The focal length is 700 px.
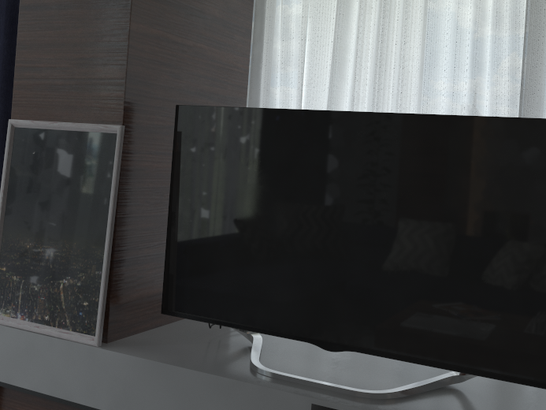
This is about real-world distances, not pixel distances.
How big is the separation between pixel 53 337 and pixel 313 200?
0.97 meters

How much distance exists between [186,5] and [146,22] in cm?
24

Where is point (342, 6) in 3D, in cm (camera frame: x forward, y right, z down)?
(342, 35, -99)

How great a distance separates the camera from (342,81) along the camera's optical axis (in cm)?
349

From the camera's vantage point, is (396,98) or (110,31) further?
(396,98)

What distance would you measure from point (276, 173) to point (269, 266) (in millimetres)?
290

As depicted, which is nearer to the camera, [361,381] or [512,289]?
[512,289]

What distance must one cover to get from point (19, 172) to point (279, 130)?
3.11 feet

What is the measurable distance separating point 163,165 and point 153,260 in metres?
0.33

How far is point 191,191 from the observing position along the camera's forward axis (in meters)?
2.31

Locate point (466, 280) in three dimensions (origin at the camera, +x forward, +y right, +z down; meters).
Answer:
(1.91, 0.53, 0.21)

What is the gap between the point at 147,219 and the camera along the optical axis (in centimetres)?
242

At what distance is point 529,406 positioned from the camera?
76.7 inches

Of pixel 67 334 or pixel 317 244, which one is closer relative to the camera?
pixel 317 244

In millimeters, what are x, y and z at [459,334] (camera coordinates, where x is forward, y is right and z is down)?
(1925, 511, 353)

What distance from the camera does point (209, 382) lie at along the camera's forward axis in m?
2.06

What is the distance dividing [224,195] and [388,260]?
575 millimetres

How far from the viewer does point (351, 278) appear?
2066 mm

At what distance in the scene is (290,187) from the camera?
2.15 m

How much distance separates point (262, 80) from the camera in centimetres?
366

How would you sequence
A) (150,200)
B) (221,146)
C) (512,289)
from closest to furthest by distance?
(512,289) < (221,146) < (150,200)

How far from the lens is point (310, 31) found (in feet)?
11.7

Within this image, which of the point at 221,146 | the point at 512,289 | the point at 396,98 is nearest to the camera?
the point at 512,289
